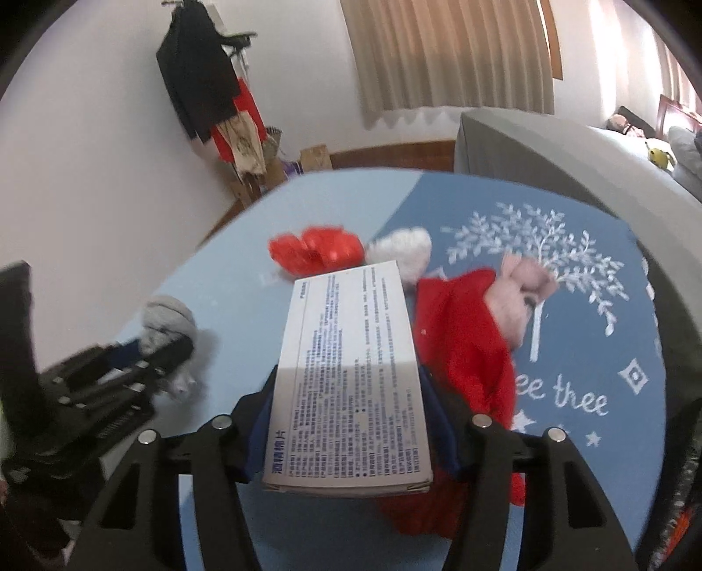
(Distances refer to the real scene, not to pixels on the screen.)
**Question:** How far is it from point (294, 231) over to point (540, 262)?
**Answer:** 28.5 centimetres

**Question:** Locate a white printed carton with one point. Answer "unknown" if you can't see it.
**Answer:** (351, 365)

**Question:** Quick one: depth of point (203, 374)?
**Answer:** 20.1 centimetres

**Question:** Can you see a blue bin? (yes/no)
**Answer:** No

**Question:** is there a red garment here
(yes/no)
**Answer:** Yes

